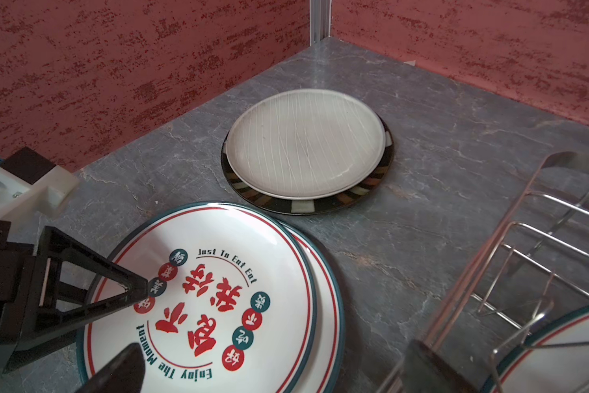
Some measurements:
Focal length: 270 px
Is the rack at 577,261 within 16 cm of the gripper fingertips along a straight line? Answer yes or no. no
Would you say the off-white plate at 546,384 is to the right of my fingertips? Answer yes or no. yes
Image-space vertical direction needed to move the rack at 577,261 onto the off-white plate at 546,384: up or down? down
